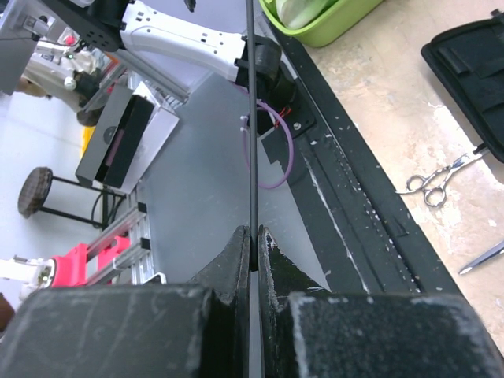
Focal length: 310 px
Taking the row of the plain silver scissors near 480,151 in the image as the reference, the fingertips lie below it.
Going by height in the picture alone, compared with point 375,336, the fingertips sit higher.
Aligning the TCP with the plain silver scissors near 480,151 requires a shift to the right.
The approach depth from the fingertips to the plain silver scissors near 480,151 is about 213 mm.
